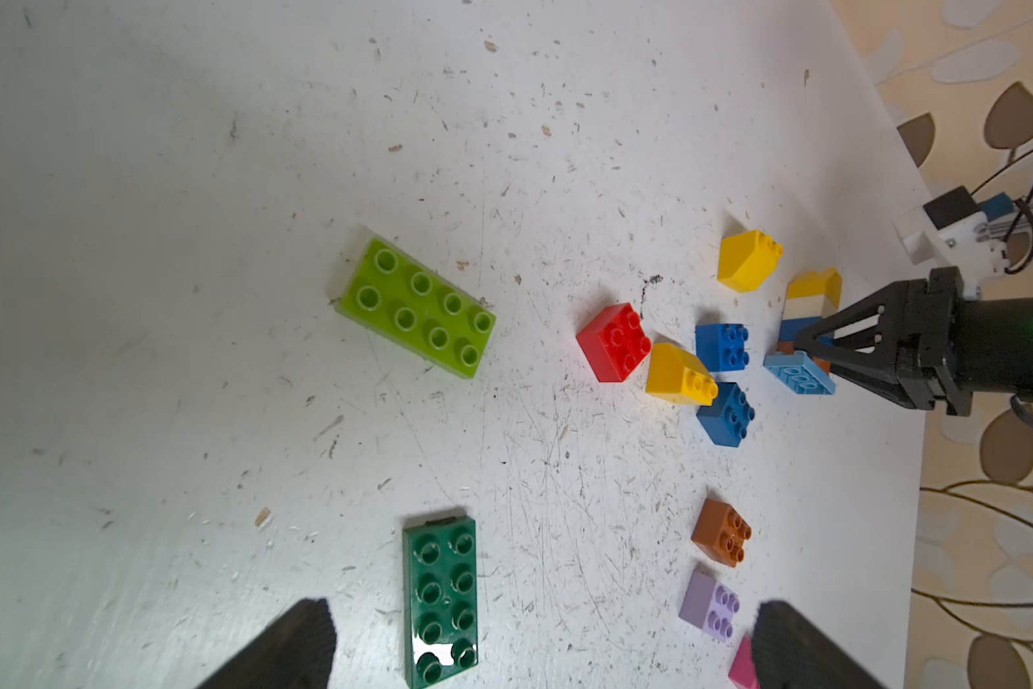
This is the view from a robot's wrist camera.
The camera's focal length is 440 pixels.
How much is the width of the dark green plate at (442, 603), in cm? 3.3
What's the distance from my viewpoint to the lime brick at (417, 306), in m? 0.186
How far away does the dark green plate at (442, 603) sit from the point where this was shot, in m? 0.192
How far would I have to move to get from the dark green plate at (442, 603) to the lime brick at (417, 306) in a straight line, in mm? 122
